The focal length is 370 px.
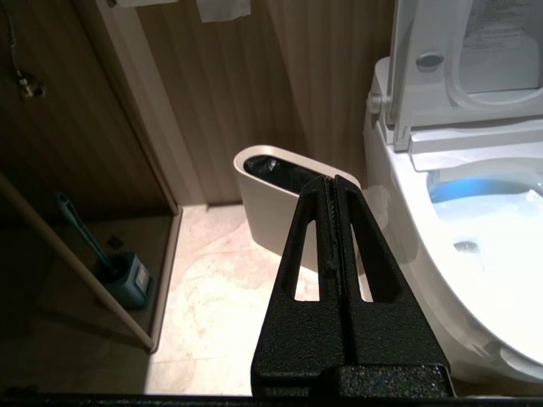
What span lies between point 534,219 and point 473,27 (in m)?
0.414

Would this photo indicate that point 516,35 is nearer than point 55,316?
Yes

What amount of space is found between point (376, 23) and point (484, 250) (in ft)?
1.861

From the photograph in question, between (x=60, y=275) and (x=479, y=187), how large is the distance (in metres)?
1.194

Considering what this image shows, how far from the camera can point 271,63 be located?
34.52 inches

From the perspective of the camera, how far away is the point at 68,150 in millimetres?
1081

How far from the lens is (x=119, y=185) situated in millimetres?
1195

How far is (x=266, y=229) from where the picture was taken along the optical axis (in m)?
1.029

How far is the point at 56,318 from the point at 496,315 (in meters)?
1.098

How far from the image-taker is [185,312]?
102.1 cm

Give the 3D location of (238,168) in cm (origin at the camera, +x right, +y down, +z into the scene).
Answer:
(-8.0, -8.5, 91.0)

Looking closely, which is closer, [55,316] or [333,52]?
[333,52]

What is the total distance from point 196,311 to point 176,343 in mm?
95

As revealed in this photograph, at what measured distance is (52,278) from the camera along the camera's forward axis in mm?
1165

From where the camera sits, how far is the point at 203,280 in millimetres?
1082

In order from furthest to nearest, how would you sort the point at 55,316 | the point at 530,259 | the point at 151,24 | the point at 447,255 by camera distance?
1. the point at 55,316
2. the point at 151,24
3. the point at 530,259
4. the point at 447,255

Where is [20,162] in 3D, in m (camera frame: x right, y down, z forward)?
(-0.729, -0.119, 1.116)

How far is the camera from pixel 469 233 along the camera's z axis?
82.3 cm

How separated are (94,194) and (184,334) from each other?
0.564 m

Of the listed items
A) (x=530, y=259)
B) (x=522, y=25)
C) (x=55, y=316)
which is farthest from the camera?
(x=55, y=316)

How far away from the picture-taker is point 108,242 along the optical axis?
1.221m

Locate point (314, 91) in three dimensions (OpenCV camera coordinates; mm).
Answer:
(109, -285, 939)

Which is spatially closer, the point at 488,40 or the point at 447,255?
the point at 447,255
